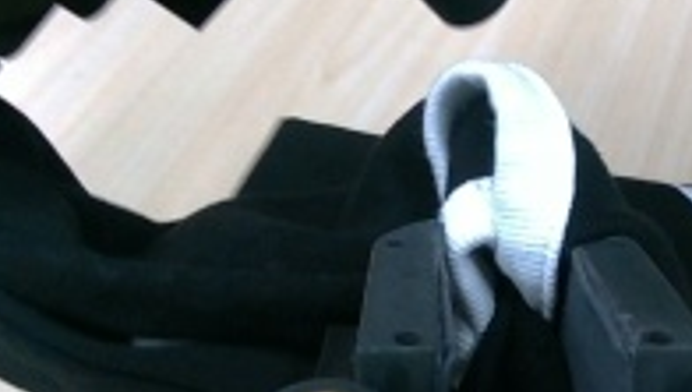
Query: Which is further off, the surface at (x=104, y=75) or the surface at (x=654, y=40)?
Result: the surface at (x=104, y=75)
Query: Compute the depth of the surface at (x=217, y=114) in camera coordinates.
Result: 34.1 cm
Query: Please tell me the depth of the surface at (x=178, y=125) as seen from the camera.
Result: 34.1 cm
